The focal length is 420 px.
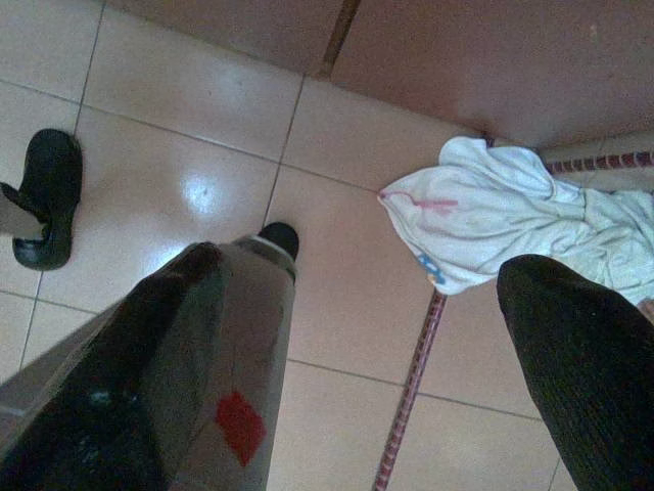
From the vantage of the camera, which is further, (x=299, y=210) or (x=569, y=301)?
(x=299, y=210)

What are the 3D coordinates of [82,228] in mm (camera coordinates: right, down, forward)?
(-360, -17, 602)

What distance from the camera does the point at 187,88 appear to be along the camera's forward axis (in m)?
0.585

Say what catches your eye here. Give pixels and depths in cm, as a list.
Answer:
- white cloth (510, 219): 62.3 cm

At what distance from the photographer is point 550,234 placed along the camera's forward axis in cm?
61.7

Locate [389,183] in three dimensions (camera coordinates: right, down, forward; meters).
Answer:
(0.097, -0.087, 0.633)

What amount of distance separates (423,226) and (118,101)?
18.89 inches

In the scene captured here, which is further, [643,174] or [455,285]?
[455,285]

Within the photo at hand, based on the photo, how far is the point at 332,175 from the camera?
2.039 feet

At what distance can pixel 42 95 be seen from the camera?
1.857 ft

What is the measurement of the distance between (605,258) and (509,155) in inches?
8.55

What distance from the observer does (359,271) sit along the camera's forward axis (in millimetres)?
647

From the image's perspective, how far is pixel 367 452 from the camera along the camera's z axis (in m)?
0.692

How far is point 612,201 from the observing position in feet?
2.034

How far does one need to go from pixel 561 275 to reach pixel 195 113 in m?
0.593

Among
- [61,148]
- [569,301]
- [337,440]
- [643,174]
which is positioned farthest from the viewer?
[337,440]

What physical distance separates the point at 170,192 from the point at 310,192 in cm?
20.7

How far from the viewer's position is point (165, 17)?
20.91 inches
